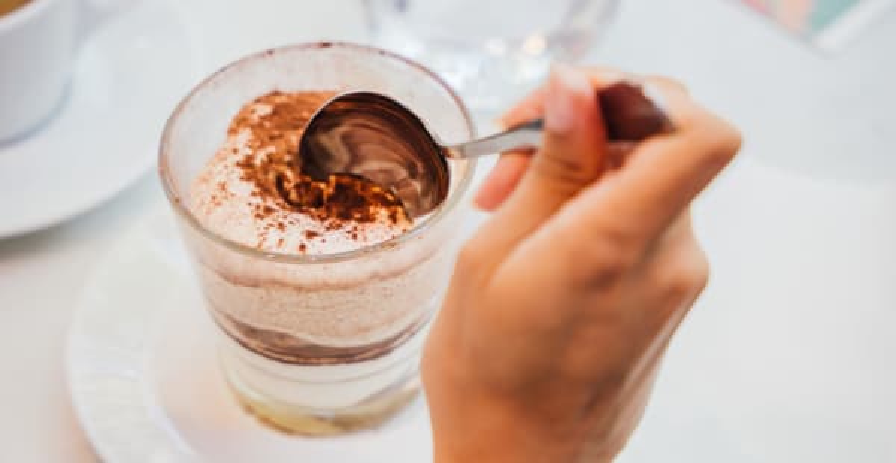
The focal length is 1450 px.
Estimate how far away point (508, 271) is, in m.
0.288
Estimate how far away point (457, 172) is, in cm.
36.2
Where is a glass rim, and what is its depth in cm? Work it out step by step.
Position in the image: (317, 257)
Endpoints: (159, 165), (475, 162)
Span in the image = sqrt((475 - 159)^2 + (165 - 162)^2) = 316 px
Physical span ≈ 7.7 cm
Depth = focal length * physical span / span in the image = 1450 * 7.7 / 316 = 35.3 cm
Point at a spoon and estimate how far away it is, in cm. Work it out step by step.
Position in the image: (424, 157)
Endpoints: (302, 154), (669, 121)
Span in the image = sqrt((669 - 302)^2 + (154 - 121)^2) = 368 px
Physical span ≈ 9.2 cm
Depth = focal length * physical span / span in the image = 1450 * 9.2 / 368 = 36.2 cm
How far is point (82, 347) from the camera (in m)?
0.401
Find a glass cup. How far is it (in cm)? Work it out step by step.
Position in the image: (318, 300)
Endpoints: (303, 47), (333, 432)
Span in the image = sqrt((333 - 303)^2 + (432 - 47)^2) = 386 px
Physical span ≈ 10.0 cm
Depth = focal length * physical span / span in the image = 1450 * 10.0 / 386 = 37.6 cm
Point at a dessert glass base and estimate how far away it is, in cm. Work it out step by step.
Position in the image: (321, 389)
Endpoints: (227, 384), (418, 390)
Span in the image = sqrt((418 - 227)^2 + (390 - 384)^2) = 191 px
Physical span ≈ 5.2 cm
Depth = focal length * physical span / span in the image = 1450 * 5.2 / 191 = 39.5 cm
